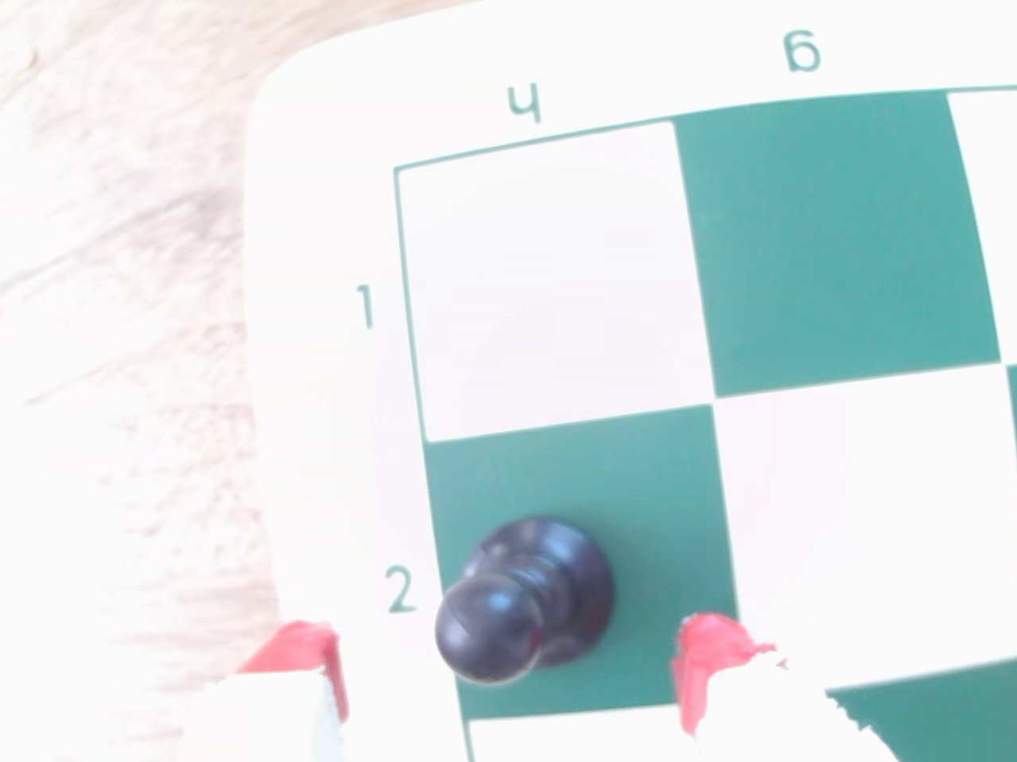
How wide does the black pawn @ (524, 615) measure? 1.7 cm
How far off is the black pawn @ (524, 615) from whoever took this picture? 9.8 cm
